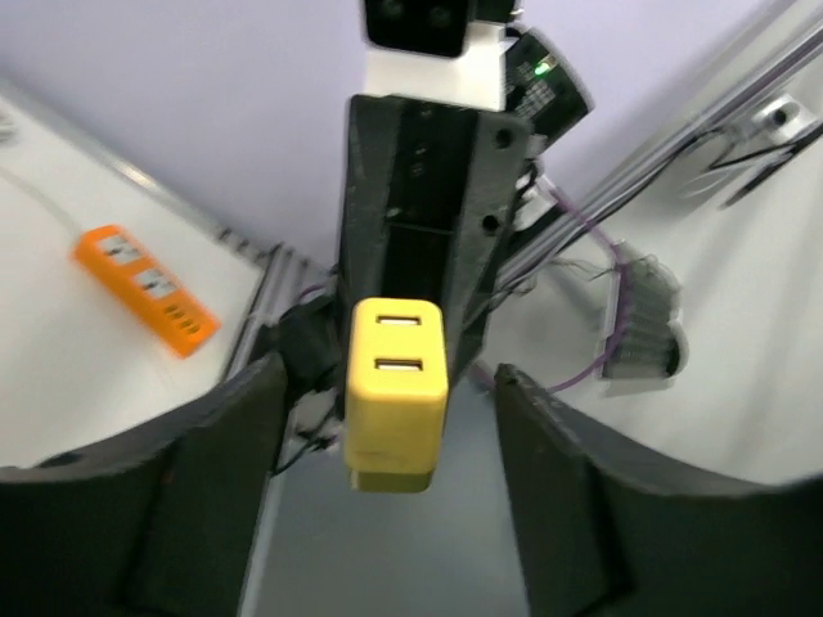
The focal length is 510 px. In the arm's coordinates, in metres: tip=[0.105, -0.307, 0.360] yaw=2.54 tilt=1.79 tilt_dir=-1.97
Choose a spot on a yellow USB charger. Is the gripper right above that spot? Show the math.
Yellow USB charger: at (399, 375)
Spot straight below the gripper: (389, 371)
Gap right in the image ≈ -0.006 m
Gap up in the image ≈ -0.018 m
Image right, in the arm's axes = (cos(yaw), sin(yaw)) = (cos(2.54), sin(2.54)) = (-0.824, 0.566)
Image up, in the arm's axes = (-sin(yaw), cos(yaw)) = (-0.566, -0.824)
Move = gap right × image right + gap up × image up = -0.006 × (-0.824, 0.566) + (-0.018) × (-0.566, -0.824) = (0.015, 0.011) m
Target = tip + move = (0.105, -0.307) + (0.015, 0.011) = (0.120, -0.296) m
Distance to move = √(0.015² + 0.011²) = 0.019 m
Lined up (within 0.02 m)? 0.019 < 0.02, so yes
